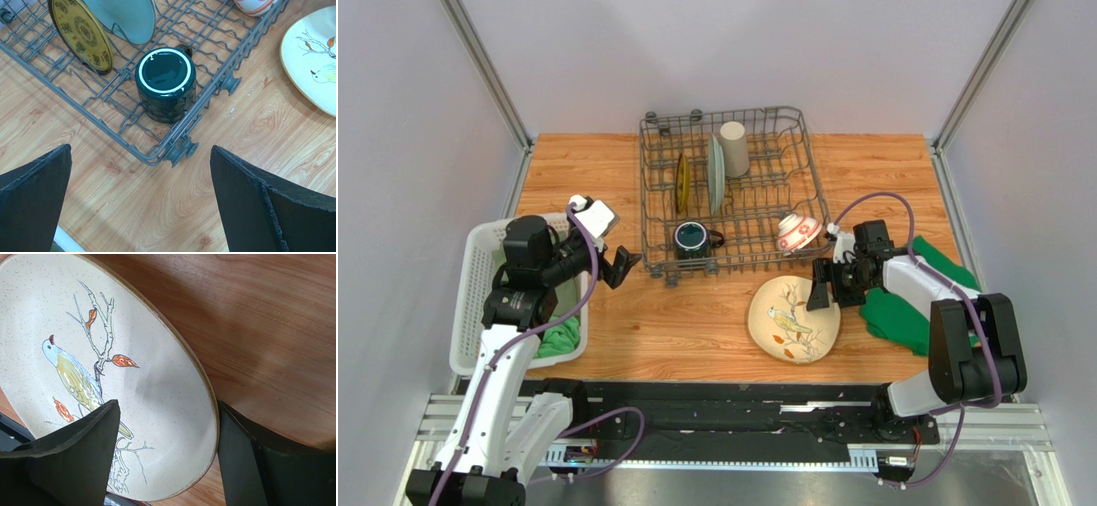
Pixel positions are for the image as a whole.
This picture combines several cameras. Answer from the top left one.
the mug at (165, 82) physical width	8.1 centimetres.
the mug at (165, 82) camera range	33.0 centimetres.
